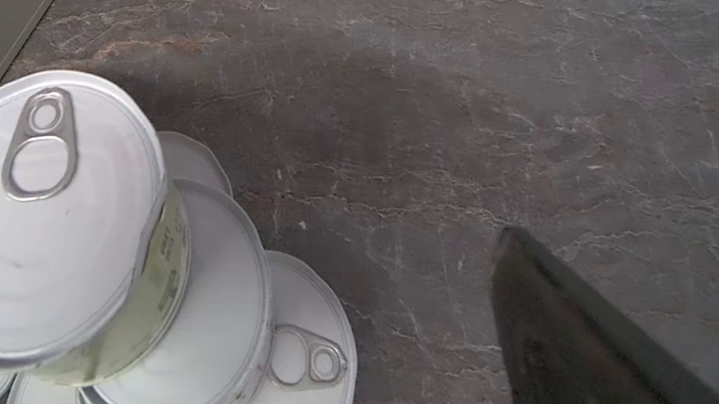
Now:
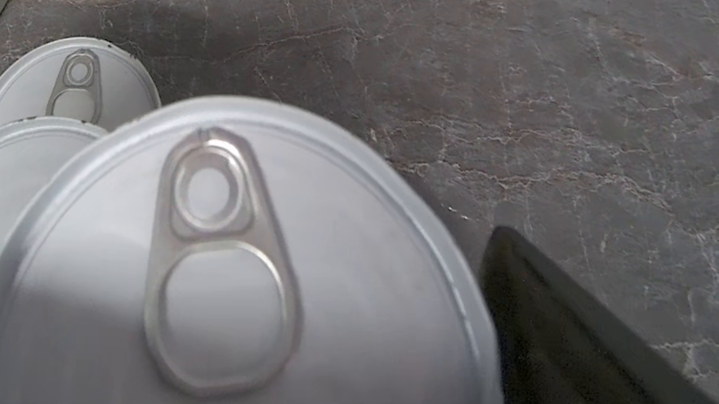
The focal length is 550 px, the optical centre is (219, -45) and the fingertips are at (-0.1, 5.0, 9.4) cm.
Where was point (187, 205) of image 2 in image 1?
[33, 121]
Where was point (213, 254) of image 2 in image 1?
[41, 142]
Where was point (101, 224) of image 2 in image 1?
out of view
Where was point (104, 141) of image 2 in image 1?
out of view
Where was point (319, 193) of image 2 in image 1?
[102, 118]
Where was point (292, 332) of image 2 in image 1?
[71, 174]
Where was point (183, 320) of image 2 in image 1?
[21, 169]
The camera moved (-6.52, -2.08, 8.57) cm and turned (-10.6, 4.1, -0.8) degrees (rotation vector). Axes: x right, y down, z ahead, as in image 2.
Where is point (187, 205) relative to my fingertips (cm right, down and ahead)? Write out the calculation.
Match in image 1: (33, 121)
Lens distortion: small
Without the rotation = (33, 121) rotated by (10.6, -4.1, 0.8) degrees = (-6, 15)
Disparity in x = -6 - 187 = -193 px
Pixels from centre = -6 - 219 = -225 px
Depth = (focal length * move right - pixels from centre * move ahead) / disparity = (550 * (-6.52) - (-225) * 8.57) / (-193) = (-3586 - (-1928.25)) / (-193) = -1657.75 / (-193) = 8.6 cm
Right of the camera: about -0.5 cm
Down from the camera: about 3.7 cm
From the fingertips = (right, down, depth) - fingertips = (-0.5, 3.7, 8.6) - (-0.1, 5.0, 9.4) = (-0.4, -1.3, -0.8) cm
If I closed now, would that point be between the fingertips? maybe
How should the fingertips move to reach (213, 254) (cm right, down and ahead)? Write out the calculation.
Match in image 1: (41, 142)
Lens distortion: small
Without the rotation = (41, 142) rotated by (10.6, -4.1, 0.8) degrees = (3, 35)
Disparity in y = 35 - 254 = -219 px
Pixels from centre = 35 - (-45) = 80 px
Depth = (focal length * move down - pixels from centre * move ahead) / disparity = (550 * (-2.08) - 80 * 8.57) / (-219) = (-1144 - 685.6) / (-219) = -1829.6 / (-219) = 8.4 cm
Right of the camera: about -0.1 cm
Down from the camera: about 4.3 cm
From the fingertips = (right, down, depth) - fingertips = (-0.1, 4.3, 8.4) - (-0.1, 5.0, 9.4) = (0.0, -0.7, -1.0) cm
If I closed now, would that point be between the fingertips? maybe
